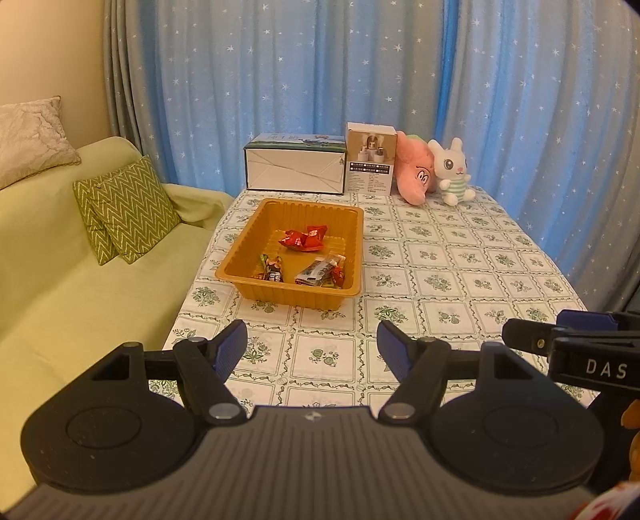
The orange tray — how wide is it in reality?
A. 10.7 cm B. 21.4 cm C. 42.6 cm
B
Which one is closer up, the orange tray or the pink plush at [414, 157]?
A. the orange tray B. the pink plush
A
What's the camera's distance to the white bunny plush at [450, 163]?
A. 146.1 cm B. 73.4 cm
B
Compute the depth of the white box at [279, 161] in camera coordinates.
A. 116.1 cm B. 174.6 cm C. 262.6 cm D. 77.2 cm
D
